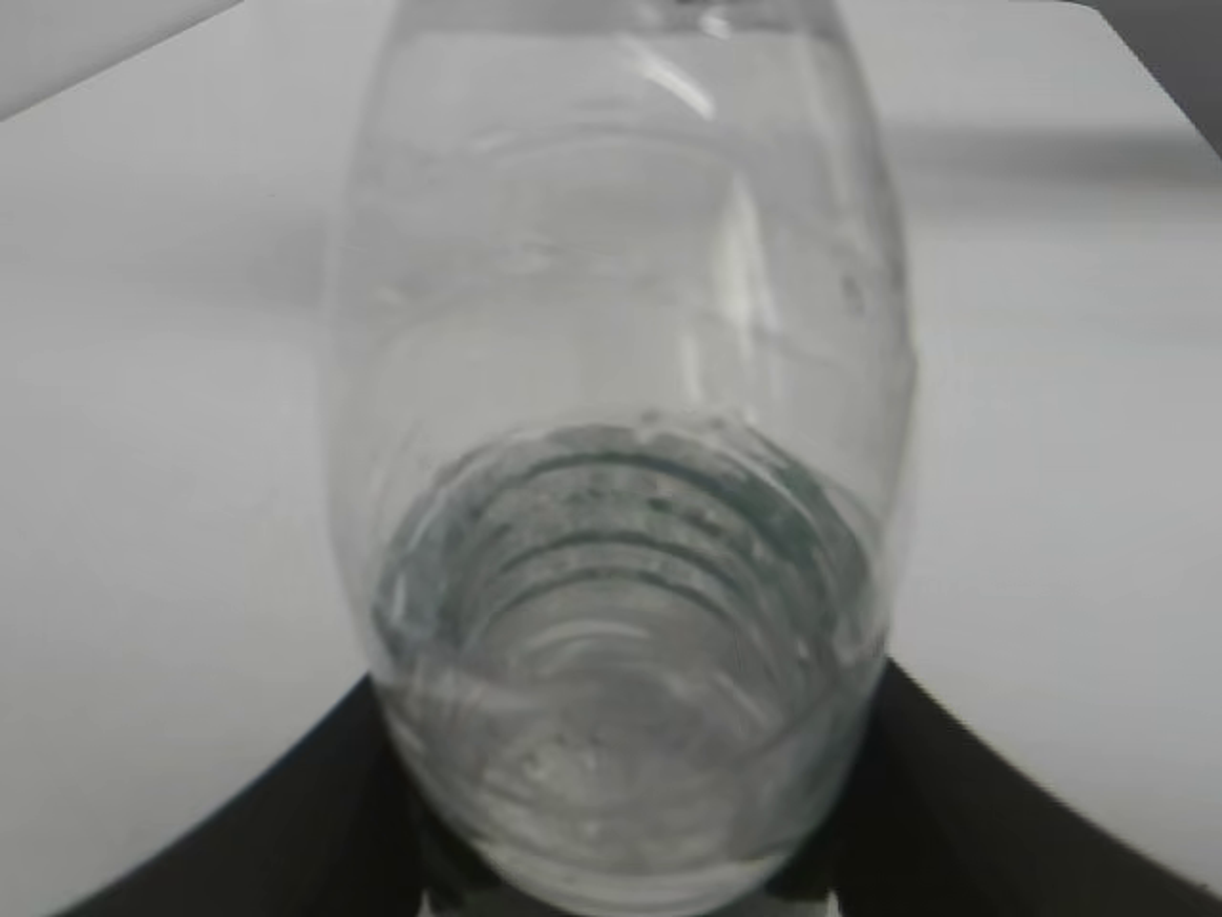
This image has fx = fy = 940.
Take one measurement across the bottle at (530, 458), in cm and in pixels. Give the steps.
True size ≈ 15.6 cm
Edge pixels: (329, 458), (902, 458)
Size in pixels = 902 − 329 = 573 px
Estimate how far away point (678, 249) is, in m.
0.353
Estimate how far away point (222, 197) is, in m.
0.393
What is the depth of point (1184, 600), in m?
0.202
